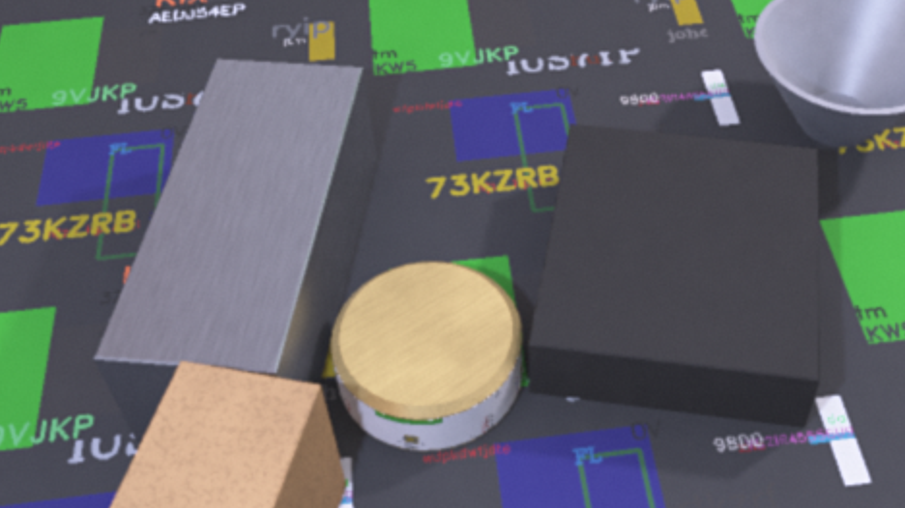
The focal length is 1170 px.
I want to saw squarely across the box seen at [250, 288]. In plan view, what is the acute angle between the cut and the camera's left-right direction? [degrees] 12
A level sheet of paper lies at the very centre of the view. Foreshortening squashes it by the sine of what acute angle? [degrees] 51
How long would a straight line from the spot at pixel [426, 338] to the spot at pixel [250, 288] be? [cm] 7.9
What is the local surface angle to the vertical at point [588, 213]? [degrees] 90
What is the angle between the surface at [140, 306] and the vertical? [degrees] 90
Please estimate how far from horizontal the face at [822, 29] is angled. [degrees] 60
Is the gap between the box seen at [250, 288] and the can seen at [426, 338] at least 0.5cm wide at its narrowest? Yes.
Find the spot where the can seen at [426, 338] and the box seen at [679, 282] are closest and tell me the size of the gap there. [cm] 0.4
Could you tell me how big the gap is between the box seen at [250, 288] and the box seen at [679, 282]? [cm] 9.7
